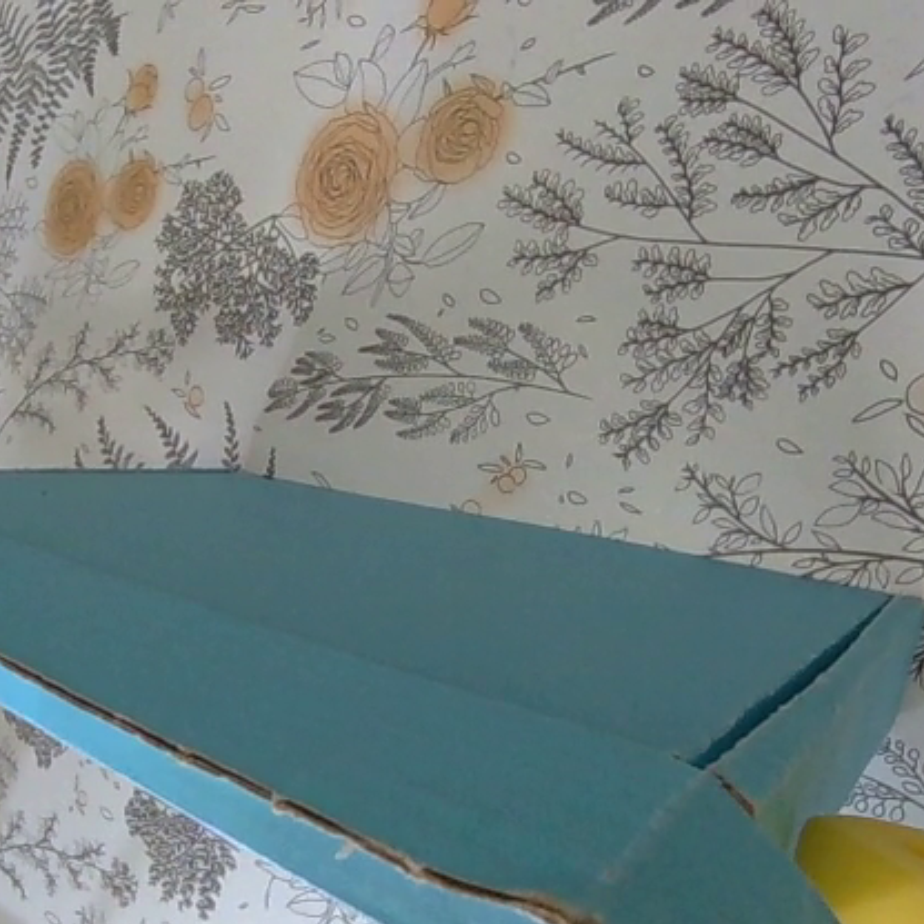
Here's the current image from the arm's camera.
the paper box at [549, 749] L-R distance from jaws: 1.7 centimetres to the right
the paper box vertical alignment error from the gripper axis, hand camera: 2.1 centimetres up
